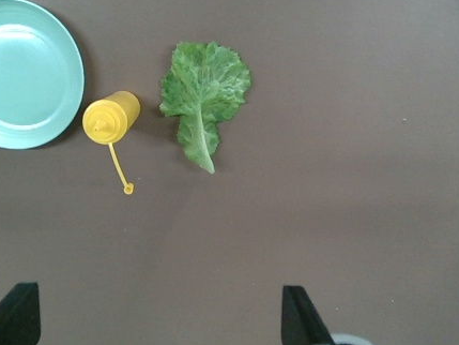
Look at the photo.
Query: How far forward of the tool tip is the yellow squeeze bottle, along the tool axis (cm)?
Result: approximately 27.1 centimeters
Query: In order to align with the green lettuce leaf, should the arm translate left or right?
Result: right
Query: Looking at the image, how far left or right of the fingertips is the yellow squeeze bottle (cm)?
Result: left 7.1 centimeters
